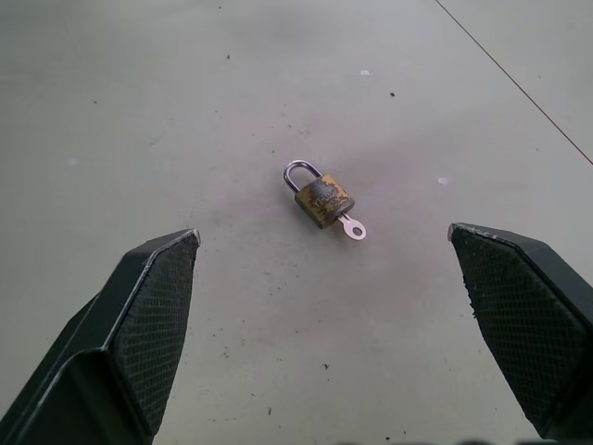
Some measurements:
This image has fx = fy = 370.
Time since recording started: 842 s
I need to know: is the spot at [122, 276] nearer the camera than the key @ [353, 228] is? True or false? True
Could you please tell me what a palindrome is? A palindrome is a word or phrase that reads the same forwards and backwards, such as "level".
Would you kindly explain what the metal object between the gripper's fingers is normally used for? It is normally used to lock things such as doors, gates or boxes.
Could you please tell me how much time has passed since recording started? 842 seconds
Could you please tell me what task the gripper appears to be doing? Possibly reaching for a small object
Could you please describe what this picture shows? A worn brass padlock with a key in it lies on a pale, speckled surface, with two dark gripper fingers at the lower left and right.
